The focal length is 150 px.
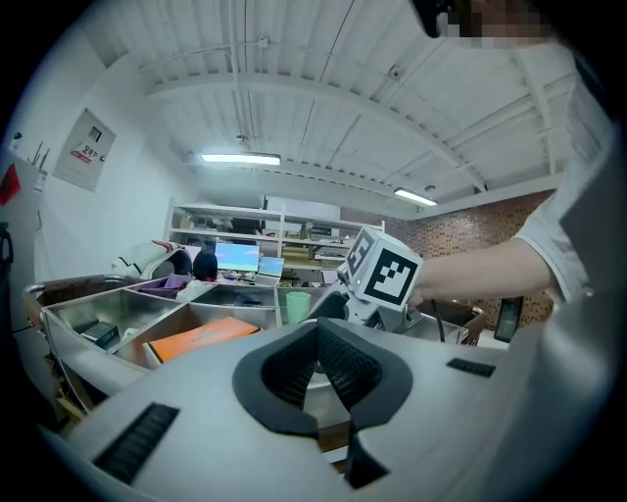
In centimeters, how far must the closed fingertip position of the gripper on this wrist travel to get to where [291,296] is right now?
33.5

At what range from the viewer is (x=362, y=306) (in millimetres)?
163

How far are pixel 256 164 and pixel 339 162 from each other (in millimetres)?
1594

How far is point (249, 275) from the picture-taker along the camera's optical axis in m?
1.80

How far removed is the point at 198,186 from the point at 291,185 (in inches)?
80.39

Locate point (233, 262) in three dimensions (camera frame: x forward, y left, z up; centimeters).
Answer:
(179.1, 109.4, -18.3)

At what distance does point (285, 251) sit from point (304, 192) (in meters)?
1.49

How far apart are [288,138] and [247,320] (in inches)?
95.56

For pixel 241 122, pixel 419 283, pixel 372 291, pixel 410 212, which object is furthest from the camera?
pixel 410 212

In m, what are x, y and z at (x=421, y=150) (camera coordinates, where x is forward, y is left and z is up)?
(1.725, -1.625, 1.514)

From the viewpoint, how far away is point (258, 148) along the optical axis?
208.7 cm

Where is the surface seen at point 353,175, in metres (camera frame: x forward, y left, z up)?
(2.790, -0.758, 1.514)

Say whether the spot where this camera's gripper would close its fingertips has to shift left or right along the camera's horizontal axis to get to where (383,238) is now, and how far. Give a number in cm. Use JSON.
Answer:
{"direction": "right", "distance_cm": 6.0}

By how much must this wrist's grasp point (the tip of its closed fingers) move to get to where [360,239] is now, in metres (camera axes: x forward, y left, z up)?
(0.077, -0.049, 0.065)

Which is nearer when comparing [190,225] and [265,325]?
[265,325]

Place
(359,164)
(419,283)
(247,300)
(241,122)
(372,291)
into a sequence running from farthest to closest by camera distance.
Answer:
(359,164)
(241,122)
(247,300)
(419,283)
(372,291)

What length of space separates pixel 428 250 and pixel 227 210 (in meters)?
4.65

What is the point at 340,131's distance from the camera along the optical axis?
1.70m

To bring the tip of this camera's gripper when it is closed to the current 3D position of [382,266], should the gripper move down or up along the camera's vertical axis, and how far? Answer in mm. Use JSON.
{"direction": "up", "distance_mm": 35}

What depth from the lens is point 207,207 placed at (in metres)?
2.08

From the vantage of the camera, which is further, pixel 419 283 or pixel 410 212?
pixel 410 212

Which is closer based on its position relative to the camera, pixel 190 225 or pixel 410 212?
pixel 190 225

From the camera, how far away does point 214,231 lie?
202.8 cm

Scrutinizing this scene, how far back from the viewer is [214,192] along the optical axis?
277.1 centimetres

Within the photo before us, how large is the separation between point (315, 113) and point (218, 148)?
176.9 centimetres

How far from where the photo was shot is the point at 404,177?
101.89 inches

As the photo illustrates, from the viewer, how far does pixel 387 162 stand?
221.3cm
